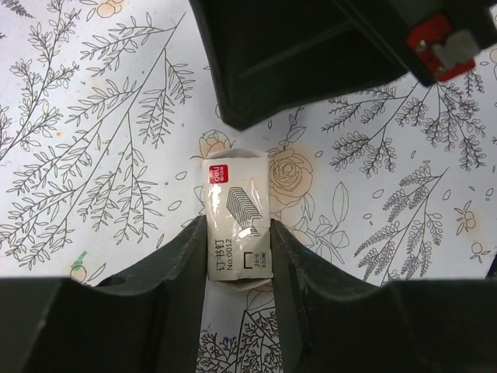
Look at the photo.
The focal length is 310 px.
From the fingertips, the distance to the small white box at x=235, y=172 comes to 1.1 in.
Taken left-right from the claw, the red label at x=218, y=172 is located 0.4 in left.
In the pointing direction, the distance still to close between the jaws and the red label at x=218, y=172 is 0.5 in.
